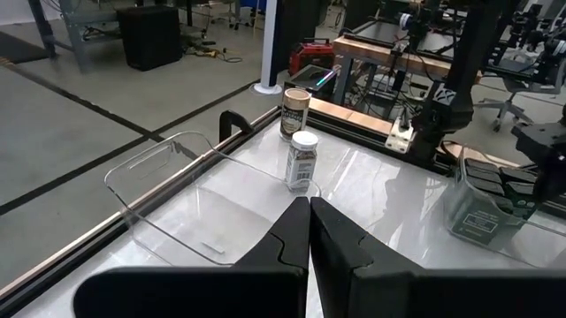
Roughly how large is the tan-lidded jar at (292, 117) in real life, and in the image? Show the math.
Physical size ≈ 12.2 cm
Edge pixels: (288, 140), (298, 88)
Size in pixels = √((298 − 288)² + (140 − 88)²) = 53 px
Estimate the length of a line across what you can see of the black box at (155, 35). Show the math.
Physical size ≈ 66.4 cm
Edge pixels: (123, 42), (179, 30)
Size in pixels = √((179 − 123)² + (42 − 30)²) = 57 px
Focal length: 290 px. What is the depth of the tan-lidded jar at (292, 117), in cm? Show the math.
Distance = focal length × physical size ÷ size in pixels = 290 × 12.2 ÷ 53 = 66.8 cm
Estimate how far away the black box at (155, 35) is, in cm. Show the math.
Distance = focal length × physical size ÷ size in pixels = 290 × 66.4 ÷ 57 = 337.8 cm
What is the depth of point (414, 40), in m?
1.633
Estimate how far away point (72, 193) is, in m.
1.633
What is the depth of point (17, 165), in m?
1.794
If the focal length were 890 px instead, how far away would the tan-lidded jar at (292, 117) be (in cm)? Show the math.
Distance = focal length × physical size ÷ size in pixels = 890 × 12.2 ÷ 53 = 204.9 cm
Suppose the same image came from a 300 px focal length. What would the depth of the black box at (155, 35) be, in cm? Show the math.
Distance = focal length × physical size ÷ size in pixels = 300 × 66.4 ÷ 57 = 349.5 cm
